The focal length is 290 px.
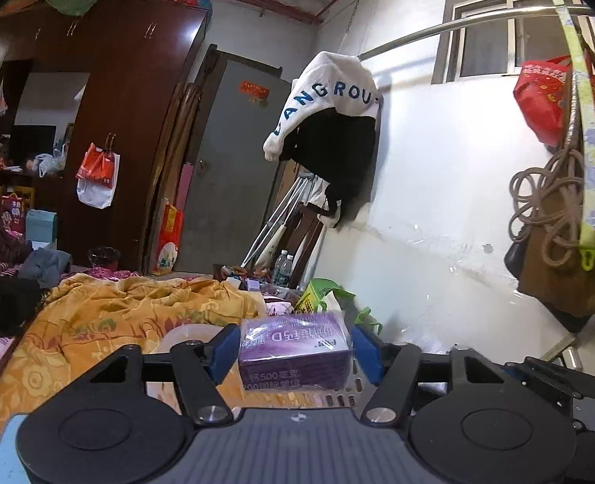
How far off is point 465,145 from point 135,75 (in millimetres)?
2166

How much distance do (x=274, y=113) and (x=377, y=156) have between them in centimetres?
151.9

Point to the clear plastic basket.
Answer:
(189,333)

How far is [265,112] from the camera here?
2368 mm

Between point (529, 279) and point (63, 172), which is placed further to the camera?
point (63, 172)

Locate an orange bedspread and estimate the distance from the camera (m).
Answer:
(117, 314), 0.783 m

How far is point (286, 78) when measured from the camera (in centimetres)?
246.0

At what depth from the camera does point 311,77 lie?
1063 mm

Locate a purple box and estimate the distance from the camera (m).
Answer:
(294,349), 0.125 m

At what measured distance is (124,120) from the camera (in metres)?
1.70

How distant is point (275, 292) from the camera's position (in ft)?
4.11

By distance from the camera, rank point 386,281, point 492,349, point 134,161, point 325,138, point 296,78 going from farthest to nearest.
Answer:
point 296,78
point 134,161
point 325,138
point 386,281
point 492,349

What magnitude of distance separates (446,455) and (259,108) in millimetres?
2634

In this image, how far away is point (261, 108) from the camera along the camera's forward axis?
7.671 feet

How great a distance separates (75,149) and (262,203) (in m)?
1.74

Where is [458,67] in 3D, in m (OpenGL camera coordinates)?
(0.697, 0.780, -0.923)

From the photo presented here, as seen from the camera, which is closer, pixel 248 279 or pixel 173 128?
pixel 248 279

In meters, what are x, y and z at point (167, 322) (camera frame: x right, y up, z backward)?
(-0.407, -0.246, -0.795)

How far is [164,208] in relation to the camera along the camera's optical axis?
215.3 centimetres

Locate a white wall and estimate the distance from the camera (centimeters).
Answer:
[441, 230], 84.3 centimeters

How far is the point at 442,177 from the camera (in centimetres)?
87.4
